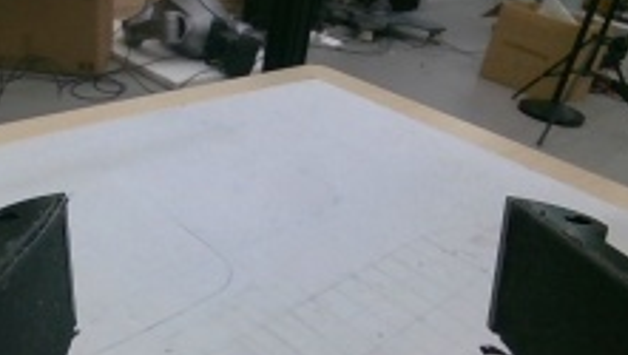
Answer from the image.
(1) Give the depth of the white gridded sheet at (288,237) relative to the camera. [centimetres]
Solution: Maybe 40.7 centimetres.
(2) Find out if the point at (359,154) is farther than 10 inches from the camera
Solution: Yep.
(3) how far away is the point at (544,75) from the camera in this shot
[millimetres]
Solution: 2913 millimetres or so.
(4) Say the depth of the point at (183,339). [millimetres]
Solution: It's roughly 303 millimetres from the lens.
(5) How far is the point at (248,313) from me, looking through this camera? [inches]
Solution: About 13.1 inches.
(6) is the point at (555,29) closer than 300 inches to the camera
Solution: Yep.
